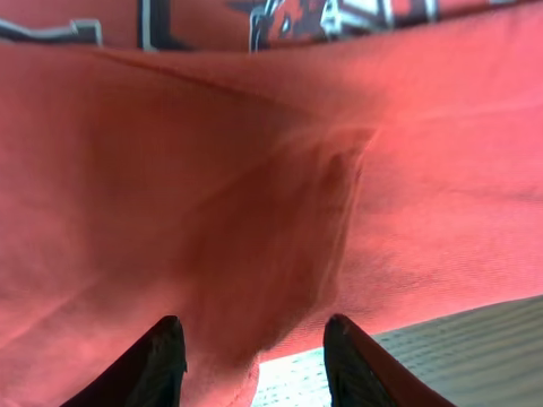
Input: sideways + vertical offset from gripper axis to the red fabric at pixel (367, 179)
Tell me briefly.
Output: Roughly 41 mm to the right and 22 mm up.
